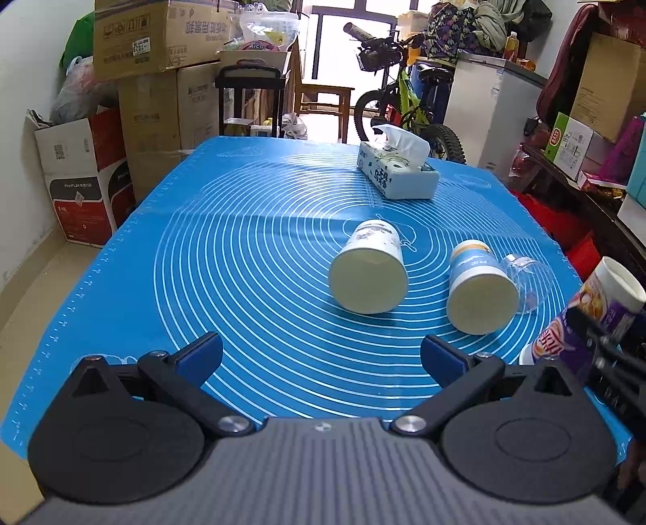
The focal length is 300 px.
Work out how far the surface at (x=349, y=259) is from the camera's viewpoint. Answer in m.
Around 0.25 meters.
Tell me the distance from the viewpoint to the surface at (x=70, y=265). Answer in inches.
The depth is 35 inches.
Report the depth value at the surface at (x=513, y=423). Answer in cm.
It's about 5 centimeters away.
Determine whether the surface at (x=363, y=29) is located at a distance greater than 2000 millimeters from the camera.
No.
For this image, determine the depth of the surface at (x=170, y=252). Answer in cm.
Roughly 32 centimeters from the viewpoint.
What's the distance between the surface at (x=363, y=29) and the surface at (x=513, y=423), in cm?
160 centimeters
